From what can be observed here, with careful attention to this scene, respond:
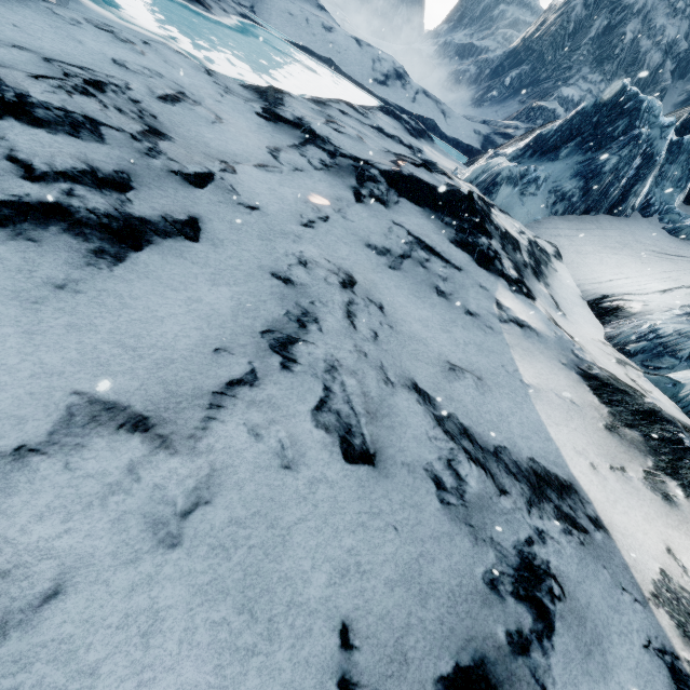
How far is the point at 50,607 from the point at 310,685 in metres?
1.72

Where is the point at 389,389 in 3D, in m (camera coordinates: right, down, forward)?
(0.59, 0.59, 4.60)

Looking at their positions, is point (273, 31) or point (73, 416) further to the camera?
point (273, 31)

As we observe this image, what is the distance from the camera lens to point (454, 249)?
9.34 metres

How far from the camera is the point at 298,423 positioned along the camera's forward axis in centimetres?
363

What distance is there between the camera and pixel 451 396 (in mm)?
5297

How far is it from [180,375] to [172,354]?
30 centimetres

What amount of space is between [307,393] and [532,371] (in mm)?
5296

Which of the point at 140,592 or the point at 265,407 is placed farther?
the point at 265,407

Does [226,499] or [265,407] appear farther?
[265,407]

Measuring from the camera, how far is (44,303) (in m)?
3.43

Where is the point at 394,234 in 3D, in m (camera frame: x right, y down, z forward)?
(1.21, -2.69, 8.43)

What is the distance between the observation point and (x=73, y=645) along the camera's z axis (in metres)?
2.02

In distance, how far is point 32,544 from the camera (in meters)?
2.19

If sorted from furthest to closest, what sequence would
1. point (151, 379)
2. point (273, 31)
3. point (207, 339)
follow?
point (273, 31), point (207, 339), point (151, 379)

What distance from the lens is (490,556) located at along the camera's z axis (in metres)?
3.41

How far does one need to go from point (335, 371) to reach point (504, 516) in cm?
250

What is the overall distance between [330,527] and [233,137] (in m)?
8.74

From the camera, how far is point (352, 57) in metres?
33.8

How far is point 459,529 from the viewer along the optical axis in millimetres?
3505

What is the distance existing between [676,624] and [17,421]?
21.3ft

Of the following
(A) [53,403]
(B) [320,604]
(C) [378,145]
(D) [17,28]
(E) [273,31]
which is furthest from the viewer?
(E) [273,31]

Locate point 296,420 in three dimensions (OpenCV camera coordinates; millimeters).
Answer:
(-514, 799, 3650)
